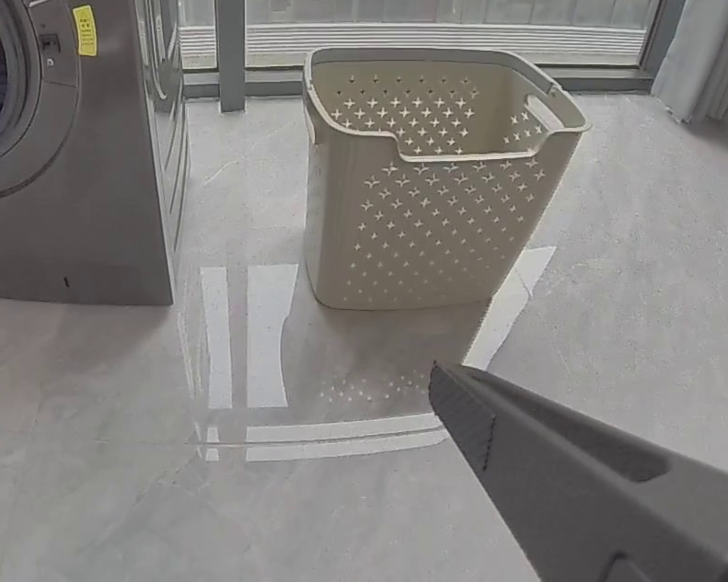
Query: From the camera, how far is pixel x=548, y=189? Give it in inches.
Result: 27.0 in
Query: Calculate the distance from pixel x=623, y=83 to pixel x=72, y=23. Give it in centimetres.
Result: 175.6 cm
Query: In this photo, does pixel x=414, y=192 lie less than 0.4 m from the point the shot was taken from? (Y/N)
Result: N
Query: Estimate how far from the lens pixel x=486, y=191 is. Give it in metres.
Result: 0.649 m
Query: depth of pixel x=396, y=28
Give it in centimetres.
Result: 120.3 cm
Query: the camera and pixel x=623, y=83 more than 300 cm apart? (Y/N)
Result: N
